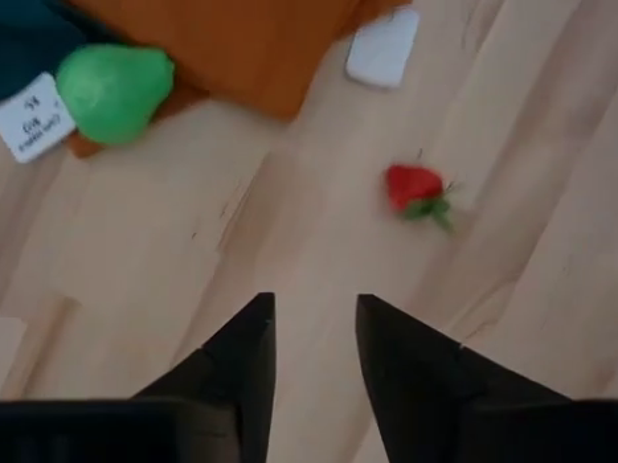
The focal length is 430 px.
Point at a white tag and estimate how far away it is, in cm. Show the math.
Position in the image: (32, 119)
Edge pixels: (17, 94), (53, 145)
Size in pixels = sqrt((53 - 17)**2 + (145 - 94)**2) = 62 px
Actual size ~ 3.6 cm
Depth = focal length * actual size / size in pixels = 430 * 3.6 / 62 = 25.0 cm
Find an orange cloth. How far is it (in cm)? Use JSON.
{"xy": [244, 45], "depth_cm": 24.5}
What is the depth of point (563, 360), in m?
0.298
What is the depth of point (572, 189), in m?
0.288
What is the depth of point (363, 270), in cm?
28.4
